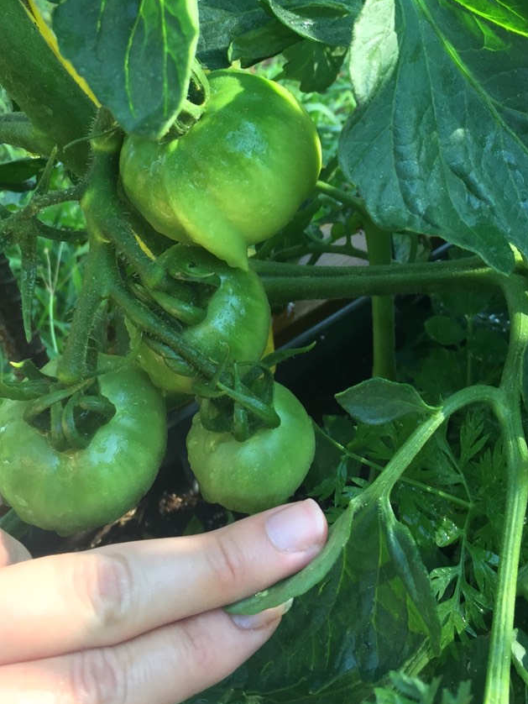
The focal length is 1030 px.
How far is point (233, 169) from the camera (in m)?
0.206
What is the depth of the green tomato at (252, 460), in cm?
22.2
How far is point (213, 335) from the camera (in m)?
0.216
